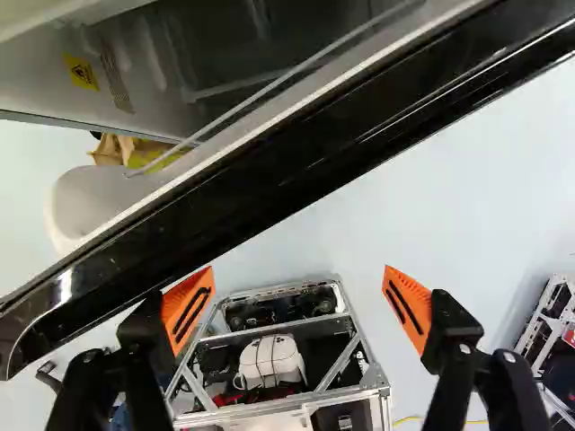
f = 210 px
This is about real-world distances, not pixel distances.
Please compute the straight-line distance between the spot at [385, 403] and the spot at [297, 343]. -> Around 29.1 cm.
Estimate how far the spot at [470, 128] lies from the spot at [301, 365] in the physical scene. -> Around 106.6 cm.
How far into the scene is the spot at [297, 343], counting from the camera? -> Around 69.3 cm.
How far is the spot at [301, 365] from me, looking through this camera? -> Around 61.0 cm.
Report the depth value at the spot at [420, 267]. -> Around 100.0 cm.
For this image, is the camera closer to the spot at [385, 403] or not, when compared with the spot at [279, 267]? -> Yes.
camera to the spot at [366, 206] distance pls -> Around 91.6 cm.
